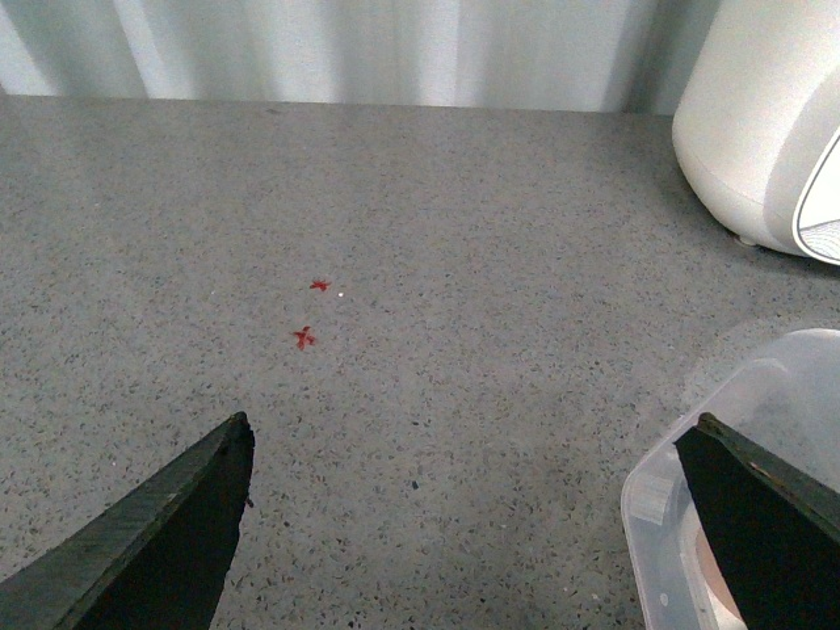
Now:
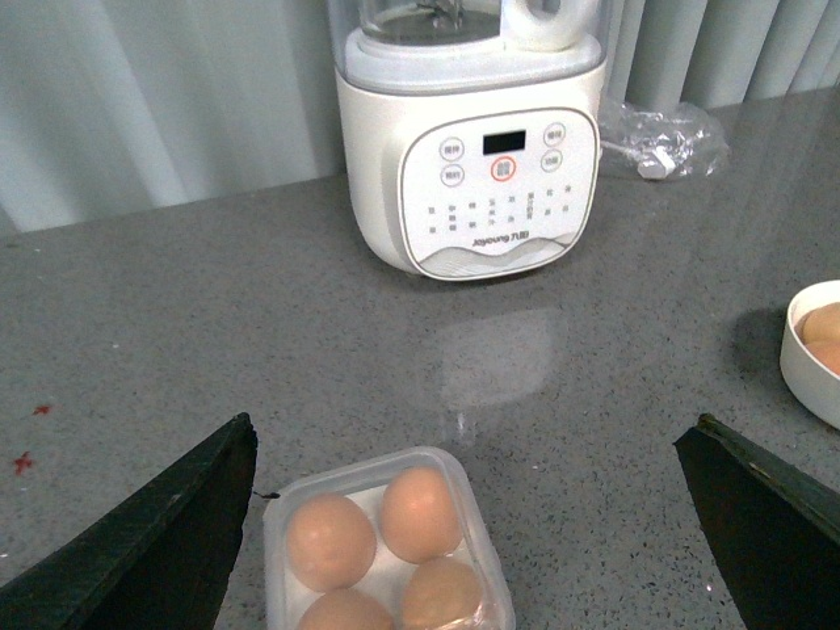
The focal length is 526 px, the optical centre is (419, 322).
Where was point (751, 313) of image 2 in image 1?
out of view
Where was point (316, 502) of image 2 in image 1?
hidden
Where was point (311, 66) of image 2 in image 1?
out of view
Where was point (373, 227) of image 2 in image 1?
[734, 173]
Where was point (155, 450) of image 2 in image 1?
[454, 367]
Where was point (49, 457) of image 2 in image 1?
[332, 339]
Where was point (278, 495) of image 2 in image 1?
hidden
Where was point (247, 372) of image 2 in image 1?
[552, 305]
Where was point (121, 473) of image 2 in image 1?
[416, 381]
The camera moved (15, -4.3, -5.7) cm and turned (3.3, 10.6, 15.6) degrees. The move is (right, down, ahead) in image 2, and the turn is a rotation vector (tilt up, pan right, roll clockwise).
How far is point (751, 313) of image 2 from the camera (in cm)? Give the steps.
Same point in image 1: out of view, so can't triangulate
Estimated depth ≈ 41.4 cm
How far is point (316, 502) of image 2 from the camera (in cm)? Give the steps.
Same point in image 1: hidden, so can't triangulate
Estimated depth ≈ 24.2 cm
